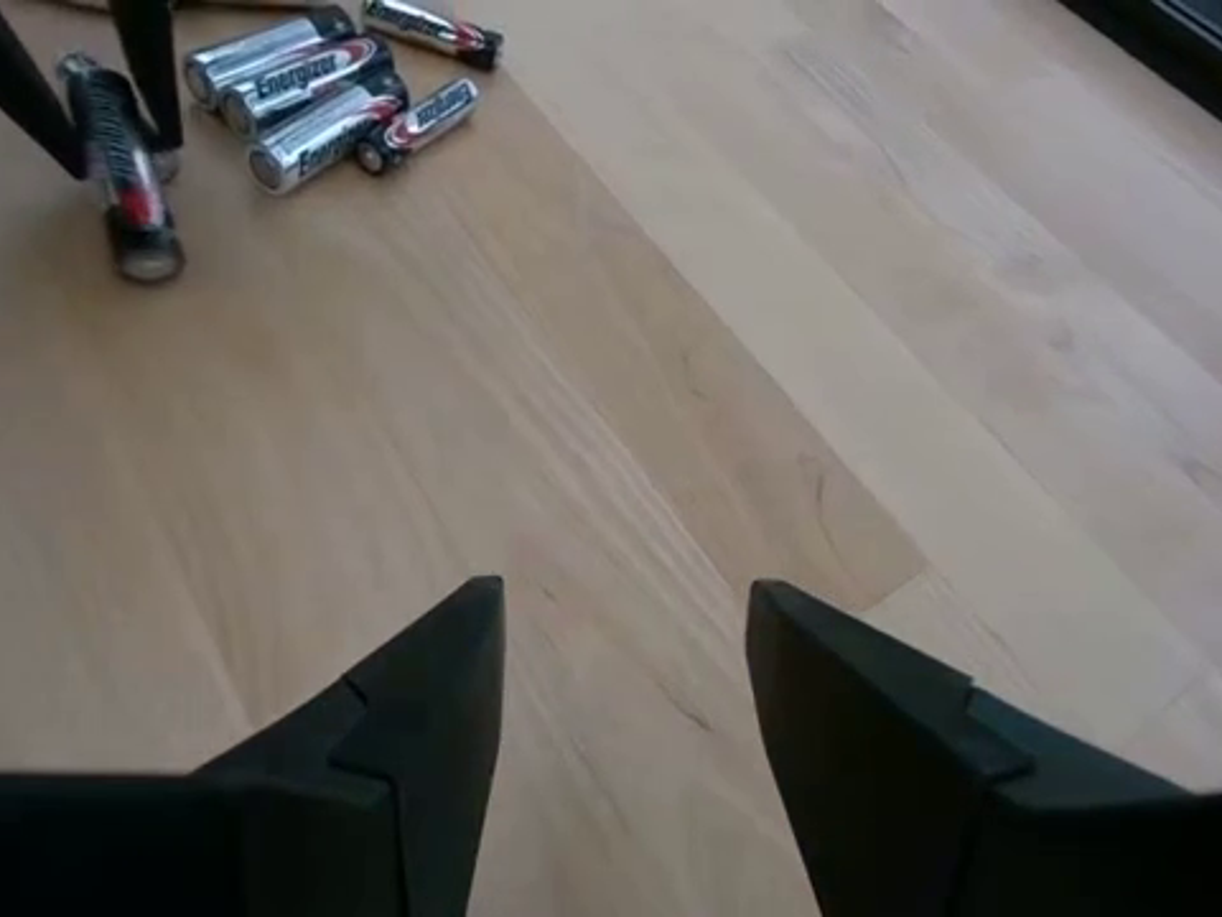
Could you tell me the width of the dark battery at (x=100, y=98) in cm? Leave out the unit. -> 1.4
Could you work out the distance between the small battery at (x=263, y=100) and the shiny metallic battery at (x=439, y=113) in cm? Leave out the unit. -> 4.6
